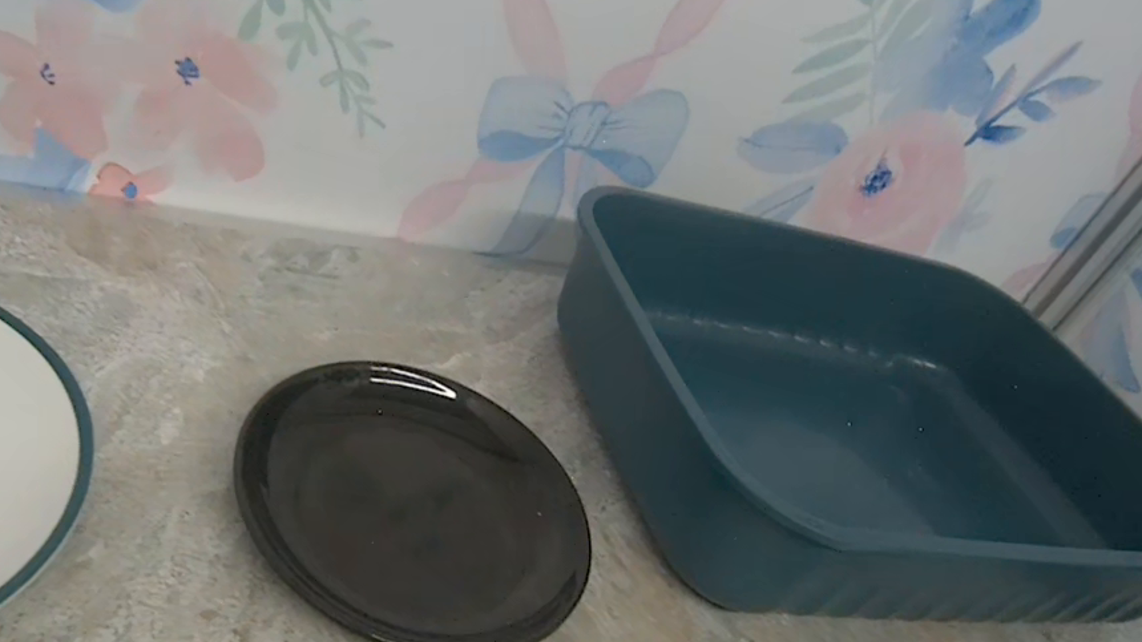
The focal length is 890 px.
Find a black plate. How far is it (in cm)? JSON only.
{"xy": [415, 517], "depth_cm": 36.9}
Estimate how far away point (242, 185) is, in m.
0.507
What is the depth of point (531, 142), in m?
0.549
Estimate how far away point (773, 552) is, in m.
0.365
